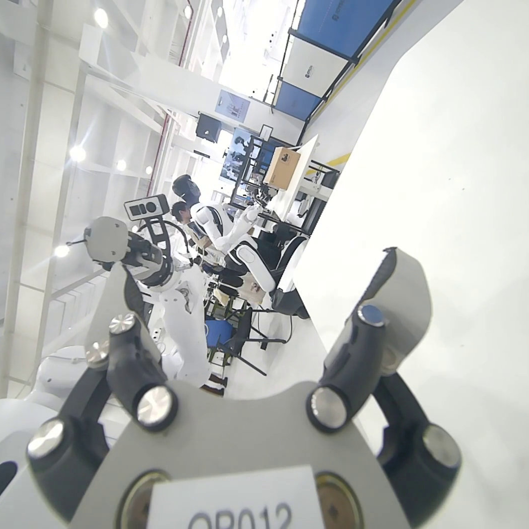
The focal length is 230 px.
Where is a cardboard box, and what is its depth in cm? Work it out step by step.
Position in the image: (280, 171)
Opposite edges: (274, 187), (289, 149)
Span in the image = √((289 - 274)² + (187 - 149)²) = 41 px
True span ≈ 33.0 cm
Distance = focal length · true span / span in the image = 230 · 33.0 / 41 = 185.1 cm
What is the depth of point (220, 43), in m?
4.532
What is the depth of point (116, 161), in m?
4.190
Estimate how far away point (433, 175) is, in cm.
27.7
